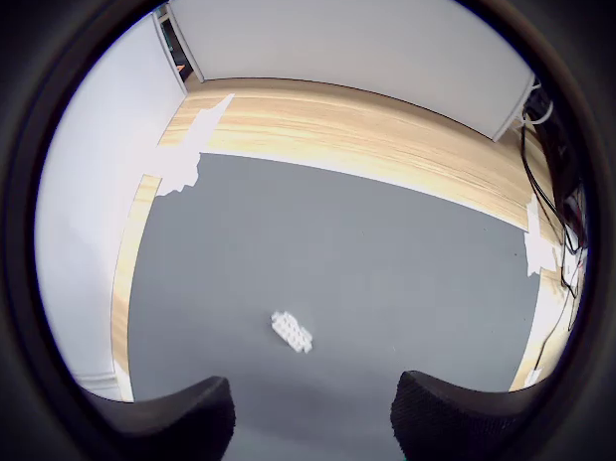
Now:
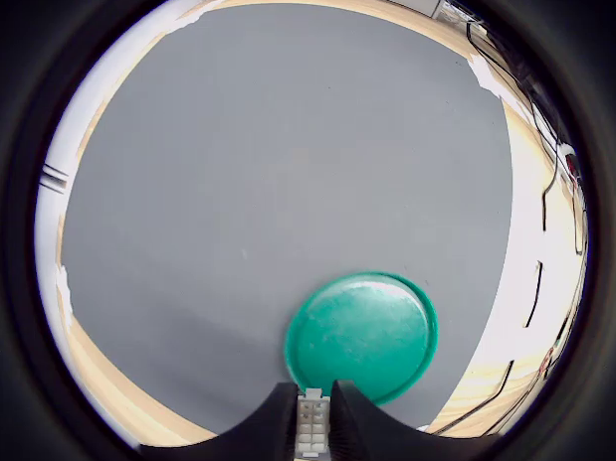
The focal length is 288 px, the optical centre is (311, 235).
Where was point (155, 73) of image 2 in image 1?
[189, 312]
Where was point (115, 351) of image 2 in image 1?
out of view
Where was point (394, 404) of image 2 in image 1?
out of view
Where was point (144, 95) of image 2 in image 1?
[195, 350]
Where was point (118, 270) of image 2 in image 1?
out of view
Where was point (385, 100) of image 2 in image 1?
[449, 367]
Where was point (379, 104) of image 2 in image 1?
[443, 373]
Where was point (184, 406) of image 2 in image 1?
out of view
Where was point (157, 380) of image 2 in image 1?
out of view
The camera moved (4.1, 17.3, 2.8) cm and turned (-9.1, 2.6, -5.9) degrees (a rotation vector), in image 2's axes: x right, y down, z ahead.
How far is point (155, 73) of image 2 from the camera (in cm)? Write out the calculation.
Same point in image 1: (189, 312)
Lens distortion: too large to triangulate
Depth by eye ≈ 16.3 cm
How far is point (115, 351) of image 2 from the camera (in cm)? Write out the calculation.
Same point in image 1: out of view, so can't triangulate
Depth by eye ≈ 13.9 cm
